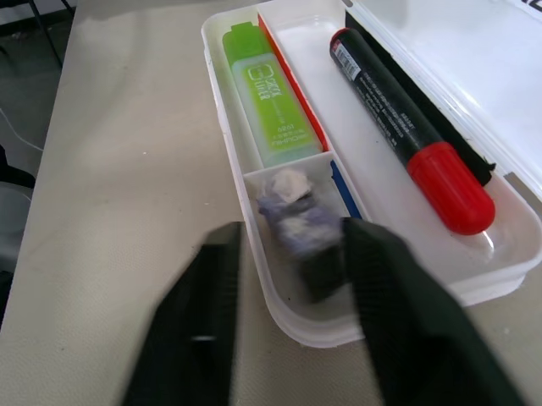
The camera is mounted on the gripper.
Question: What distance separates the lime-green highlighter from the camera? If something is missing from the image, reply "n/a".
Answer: 16.4 centimetres

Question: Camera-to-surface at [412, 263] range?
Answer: 7.1 centimetres

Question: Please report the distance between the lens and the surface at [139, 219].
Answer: 15.4 centimetres

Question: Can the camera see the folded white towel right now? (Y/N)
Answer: N

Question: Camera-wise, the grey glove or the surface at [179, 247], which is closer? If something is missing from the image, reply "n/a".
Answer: n/a

